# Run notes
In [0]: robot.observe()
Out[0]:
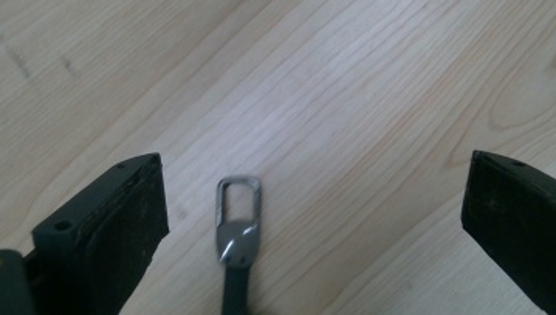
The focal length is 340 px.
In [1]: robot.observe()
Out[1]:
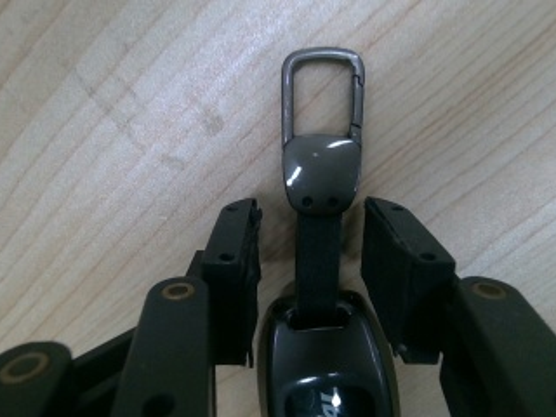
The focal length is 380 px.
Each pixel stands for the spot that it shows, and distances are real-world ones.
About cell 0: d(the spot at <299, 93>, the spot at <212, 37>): 2 in
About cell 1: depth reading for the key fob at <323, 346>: 3 in
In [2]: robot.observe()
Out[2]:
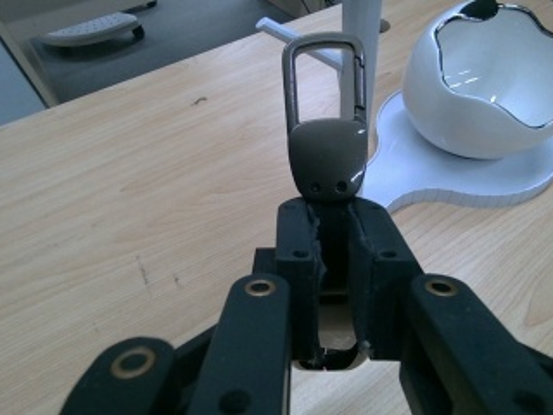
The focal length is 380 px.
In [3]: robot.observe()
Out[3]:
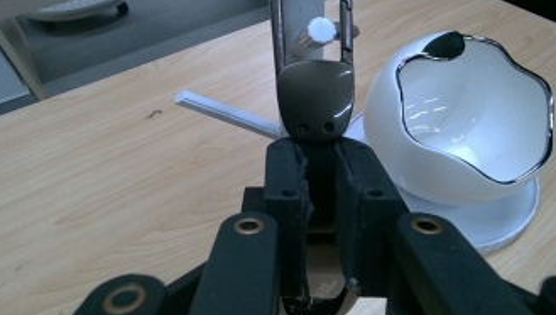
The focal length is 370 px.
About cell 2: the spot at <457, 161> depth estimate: 13 in
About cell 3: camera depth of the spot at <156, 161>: 14 in
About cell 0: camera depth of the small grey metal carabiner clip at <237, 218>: 7 in
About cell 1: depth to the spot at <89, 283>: 5 in
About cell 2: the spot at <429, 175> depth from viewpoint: 13 in
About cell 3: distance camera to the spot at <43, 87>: 55 in
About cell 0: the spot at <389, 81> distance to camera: 7 in
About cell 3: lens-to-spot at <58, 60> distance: 60 in
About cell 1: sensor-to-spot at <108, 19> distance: 4 in
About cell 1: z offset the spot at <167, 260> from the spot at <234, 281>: 2 in
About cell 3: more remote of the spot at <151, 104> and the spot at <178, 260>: the spot at <151, 104>
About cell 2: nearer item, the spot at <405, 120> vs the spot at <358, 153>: the spot at <358, 153>
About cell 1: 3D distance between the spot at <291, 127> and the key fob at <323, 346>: 2 in
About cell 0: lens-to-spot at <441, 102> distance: 7 in
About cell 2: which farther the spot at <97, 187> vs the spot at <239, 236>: the spot at <97, 187>
